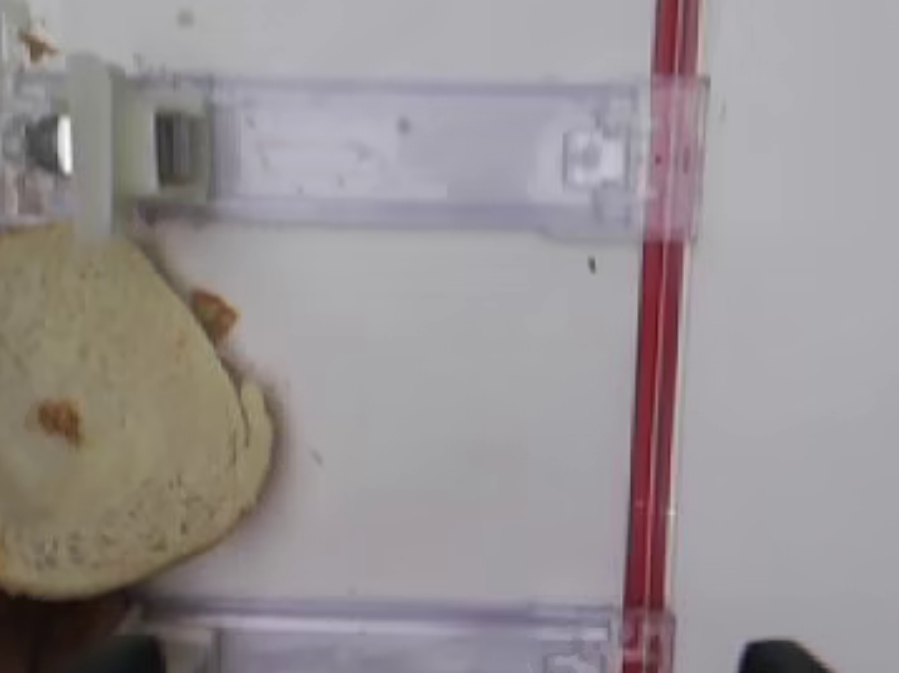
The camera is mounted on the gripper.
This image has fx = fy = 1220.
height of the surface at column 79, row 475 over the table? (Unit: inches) 1.3 in
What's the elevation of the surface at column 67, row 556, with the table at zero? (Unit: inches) 1.8 in
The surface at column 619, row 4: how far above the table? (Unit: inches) 0.0 in
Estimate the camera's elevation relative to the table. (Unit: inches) 11.7 in
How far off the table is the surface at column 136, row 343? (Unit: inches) 0.7 in
